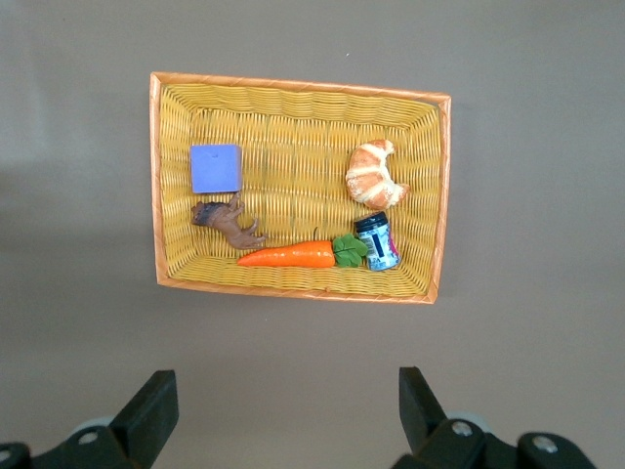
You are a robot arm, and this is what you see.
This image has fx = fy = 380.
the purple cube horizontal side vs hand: left
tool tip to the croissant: 15.2 inches
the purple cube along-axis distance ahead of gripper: 13.7 inches
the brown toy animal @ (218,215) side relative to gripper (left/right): left
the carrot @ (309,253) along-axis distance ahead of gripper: 15.1 inches
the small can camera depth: 20.8 inches
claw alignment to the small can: right 3.7 inches, up 1.2 inches
